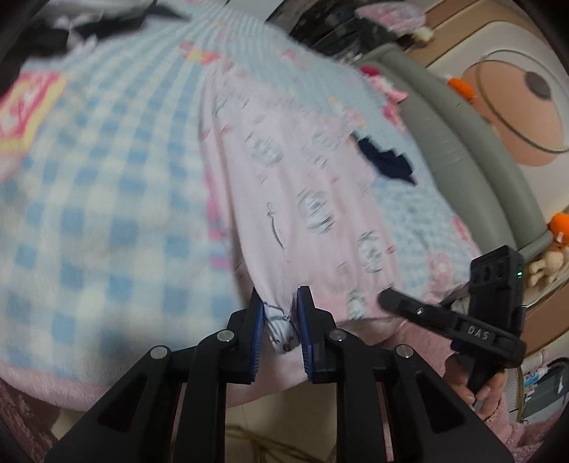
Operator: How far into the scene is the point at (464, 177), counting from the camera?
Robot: about 69.8 cm
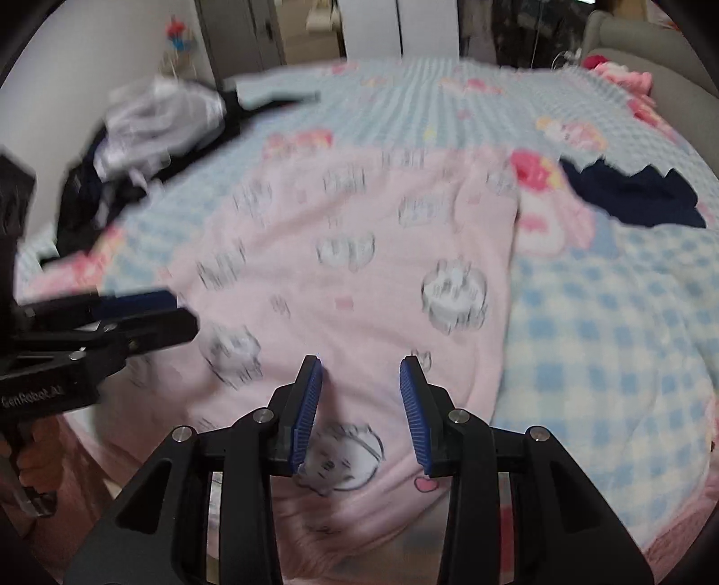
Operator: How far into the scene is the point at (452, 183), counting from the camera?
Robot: about 22.7 cm
